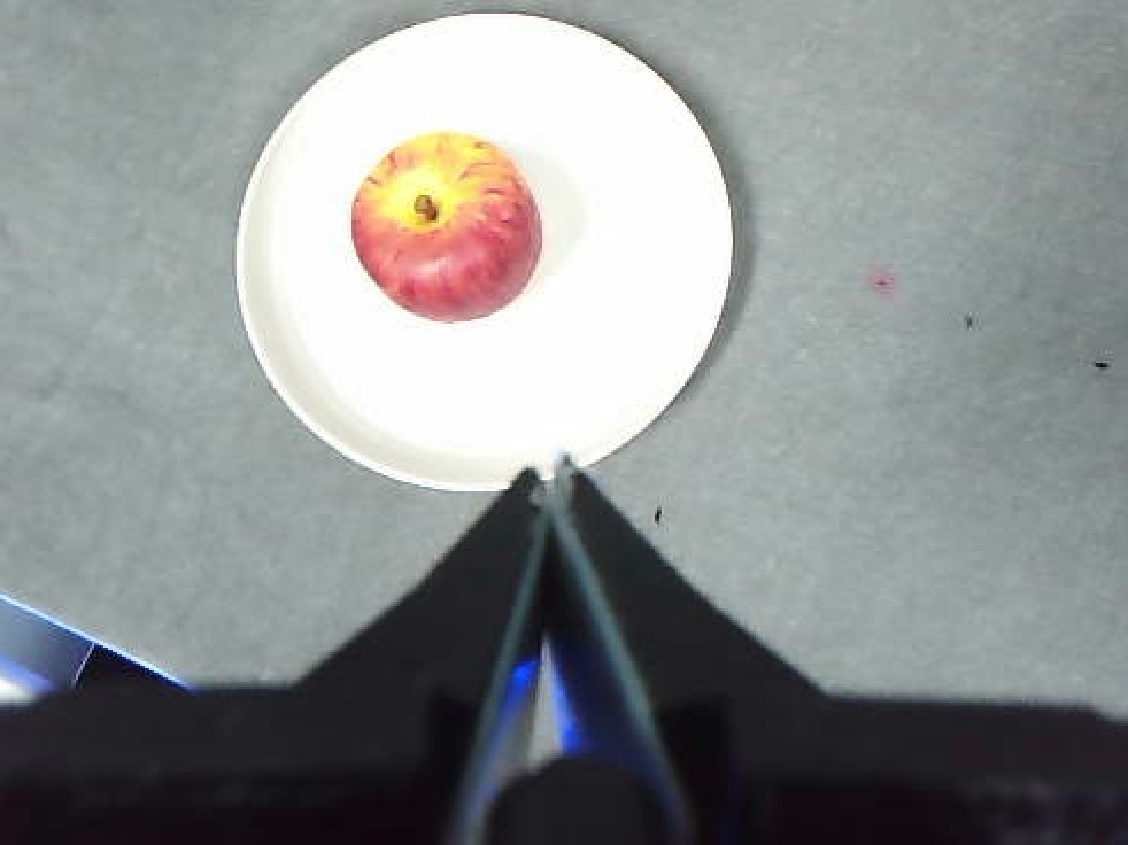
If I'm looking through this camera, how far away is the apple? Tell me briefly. Depth: 38.4 centimetres.
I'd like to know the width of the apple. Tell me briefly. Looks like 6.8 centimetres.
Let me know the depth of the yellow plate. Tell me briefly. Approximately 43.4 centimetres.
